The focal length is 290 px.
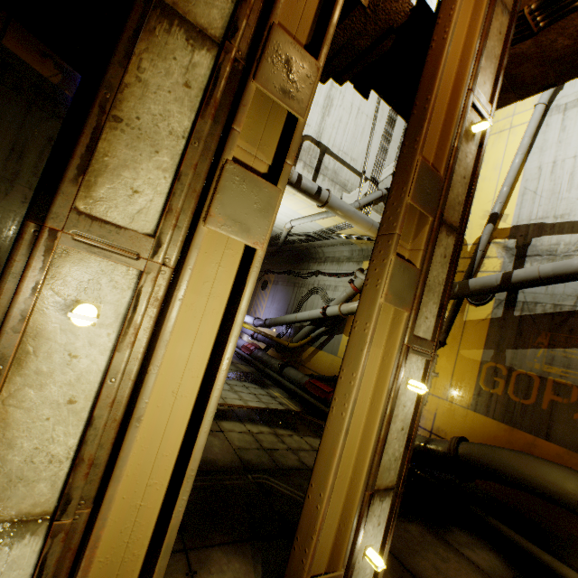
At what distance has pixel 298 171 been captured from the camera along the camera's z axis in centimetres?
892

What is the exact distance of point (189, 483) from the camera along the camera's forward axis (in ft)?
6.25

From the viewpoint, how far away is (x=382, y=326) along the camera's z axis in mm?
3018

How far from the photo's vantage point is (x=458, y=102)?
3199 millimetres

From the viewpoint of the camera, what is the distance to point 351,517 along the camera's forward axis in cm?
275

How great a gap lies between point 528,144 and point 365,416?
9.97 m

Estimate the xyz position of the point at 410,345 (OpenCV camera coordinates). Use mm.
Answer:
(1276, 593, 3035)

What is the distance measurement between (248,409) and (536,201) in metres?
10.3

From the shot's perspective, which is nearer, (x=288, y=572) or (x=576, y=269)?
(x=288, y=572)

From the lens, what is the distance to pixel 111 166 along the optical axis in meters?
1.64

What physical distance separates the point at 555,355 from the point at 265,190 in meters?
8.48

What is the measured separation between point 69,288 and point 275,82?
187cm

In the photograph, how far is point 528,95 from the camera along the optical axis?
5.39 m

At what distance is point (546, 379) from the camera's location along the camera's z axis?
691cm

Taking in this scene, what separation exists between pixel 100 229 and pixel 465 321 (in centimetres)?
977

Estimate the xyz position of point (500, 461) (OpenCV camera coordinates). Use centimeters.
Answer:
(452, 367, 616)

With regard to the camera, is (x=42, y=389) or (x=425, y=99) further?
(x=425, y=99)

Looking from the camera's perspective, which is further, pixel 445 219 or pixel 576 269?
pixel 576 269

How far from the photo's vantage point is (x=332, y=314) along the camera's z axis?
12.1 meters

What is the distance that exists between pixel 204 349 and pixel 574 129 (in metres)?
11.4

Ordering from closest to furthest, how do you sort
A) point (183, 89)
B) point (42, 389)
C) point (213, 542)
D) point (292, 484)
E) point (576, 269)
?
point (42, 389) < point (183, 89) < point (213, 542) < point (292, 484) < point (576, 269)

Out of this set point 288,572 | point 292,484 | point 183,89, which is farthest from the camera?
point 292,484

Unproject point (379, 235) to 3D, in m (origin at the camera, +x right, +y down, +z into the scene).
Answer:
(0.93, -0.55, 2.96)
